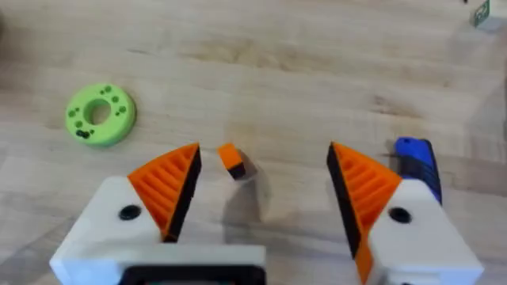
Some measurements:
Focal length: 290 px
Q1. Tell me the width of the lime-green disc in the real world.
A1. Approximately 9.4 centimeters.

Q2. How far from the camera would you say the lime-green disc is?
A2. I'd say 38.9 centimeters.

